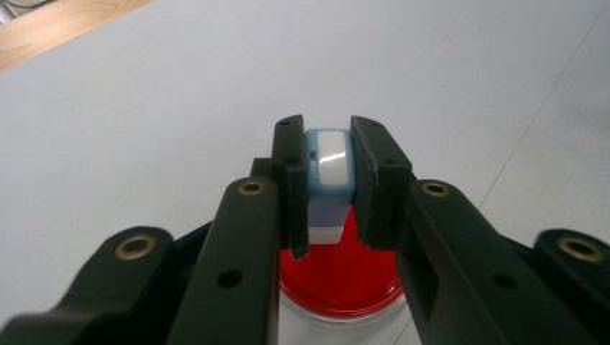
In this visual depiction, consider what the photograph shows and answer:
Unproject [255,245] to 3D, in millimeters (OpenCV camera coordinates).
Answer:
(-10, 14, 60)

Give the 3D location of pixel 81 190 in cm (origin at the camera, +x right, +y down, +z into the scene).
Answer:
(-12.1, 1.0, 16.8)

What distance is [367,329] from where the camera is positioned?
13.8 cm

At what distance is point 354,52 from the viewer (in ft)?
0.78

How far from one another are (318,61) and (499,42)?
0.15 m

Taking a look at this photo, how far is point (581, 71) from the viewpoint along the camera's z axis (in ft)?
0.77

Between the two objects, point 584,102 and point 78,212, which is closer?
point 78,212

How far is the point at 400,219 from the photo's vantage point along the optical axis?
0.09 meters

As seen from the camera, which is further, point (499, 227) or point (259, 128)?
point (259, 128)

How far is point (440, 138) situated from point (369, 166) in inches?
5.12

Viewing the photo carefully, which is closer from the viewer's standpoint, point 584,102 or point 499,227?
point 499,227

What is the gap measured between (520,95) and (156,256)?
0.25m

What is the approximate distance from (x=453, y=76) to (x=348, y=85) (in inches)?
3.12

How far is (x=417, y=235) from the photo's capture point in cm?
7.3

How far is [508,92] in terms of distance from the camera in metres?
0.22

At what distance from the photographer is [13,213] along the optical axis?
16.0cm

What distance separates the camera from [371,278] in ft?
0.45

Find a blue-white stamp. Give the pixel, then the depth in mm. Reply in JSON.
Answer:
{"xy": [328, 168], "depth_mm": 100}
